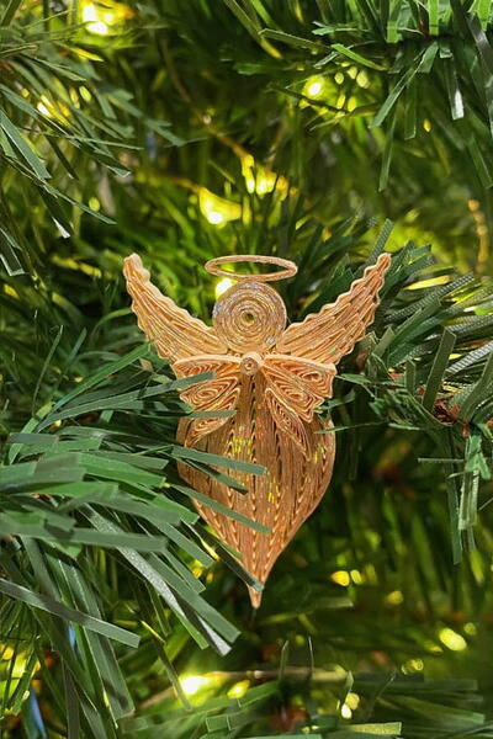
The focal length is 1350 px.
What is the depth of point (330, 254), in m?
0.40
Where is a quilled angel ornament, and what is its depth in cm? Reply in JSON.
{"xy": [259, 394], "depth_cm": 36.0}
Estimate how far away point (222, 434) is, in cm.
36.2
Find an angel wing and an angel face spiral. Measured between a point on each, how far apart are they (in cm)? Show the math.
Angel wing: pixel (338, 320), depth ≈ 34.2 cm
Angel face spiral: pixel (249, 317), depth ≈ 35.2 cm
Difference in the image plane ≈ 2.2 cm
Depth difference = 35.2 - 34.2 = 1.0 cm
Straight-line distance = √(difference in the image plane² + depth difference²) = √(2.2² + 1.0²) = 2.4 cm
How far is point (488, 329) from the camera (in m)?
0.36
